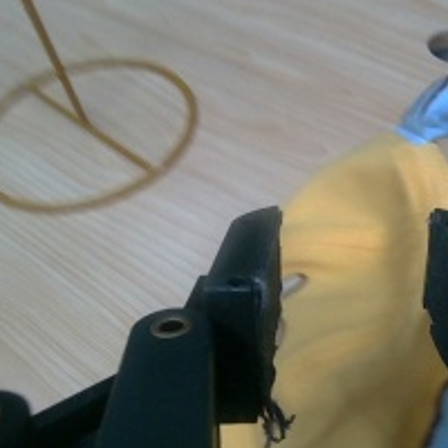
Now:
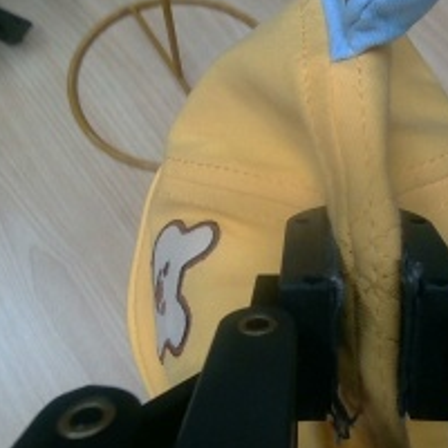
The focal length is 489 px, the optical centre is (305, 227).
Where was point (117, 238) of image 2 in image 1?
[47, 283]
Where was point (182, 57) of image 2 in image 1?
[87, 111]
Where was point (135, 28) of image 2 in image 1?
[36, 102]
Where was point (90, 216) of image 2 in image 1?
[13, 271]
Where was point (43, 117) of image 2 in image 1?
out of view
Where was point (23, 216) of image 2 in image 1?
out of view
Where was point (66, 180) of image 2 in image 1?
out of view
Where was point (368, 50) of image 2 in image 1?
moved
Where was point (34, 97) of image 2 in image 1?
out of view
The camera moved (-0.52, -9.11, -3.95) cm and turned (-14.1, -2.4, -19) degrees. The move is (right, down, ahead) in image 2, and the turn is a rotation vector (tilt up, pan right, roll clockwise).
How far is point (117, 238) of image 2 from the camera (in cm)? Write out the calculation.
Same point in image 1: (47, 283)
Lens distortion: small
Corrected for the turn = (47, 283) rotated by (14.1, 2.4, 19) degrees = (83, 80)
Shift in y = 80 − 238 = -158 px
Pixels from centre = 80 − 227 = -147 px
Depth = (focal length × move down − pixels from centre × move ahead) / shift = (489 × (-9.11) − (-147) × (-3.95)) / (-158) = (-4454.79 − 580.65) / (-158) = -5035.44 / (-158) = 31.9 cm
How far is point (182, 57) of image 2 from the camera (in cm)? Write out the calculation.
Same point in image 1: (87, 111)
Lens distortion: small
Corrected for the turn = (87, 111) rotated by (14.1, 2.4, 19) degrees = (163, -93)
Shift in y = -93 − 57 = -150 px
Pixels from centre = -93 − 227 = -320 px
Depth = (focal length × move down − pixels from centre × move ahead) / shift = (489 × (-9.11) − (-320) × (-3.95)) / (-150) = (-4454.79 − 1264) / (-150) = -5718.79 / (-150) = 38.1 cm
